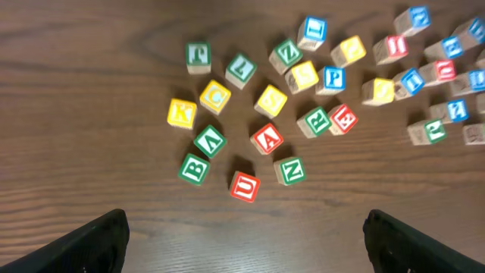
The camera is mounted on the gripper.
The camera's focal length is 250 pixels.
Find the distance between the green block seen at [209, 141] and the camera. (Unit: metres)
0.301 m.
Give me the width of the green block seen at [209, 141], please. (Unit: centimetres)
Roughly 3.0 cm.
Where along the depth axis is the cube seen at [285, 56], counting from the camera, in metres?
I'd estimate 0.324 m.
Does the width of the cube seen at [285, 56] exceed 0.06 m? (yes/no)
no
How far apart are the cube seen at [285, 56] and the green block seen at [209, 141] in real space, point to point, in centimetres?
14.9 cm or so.
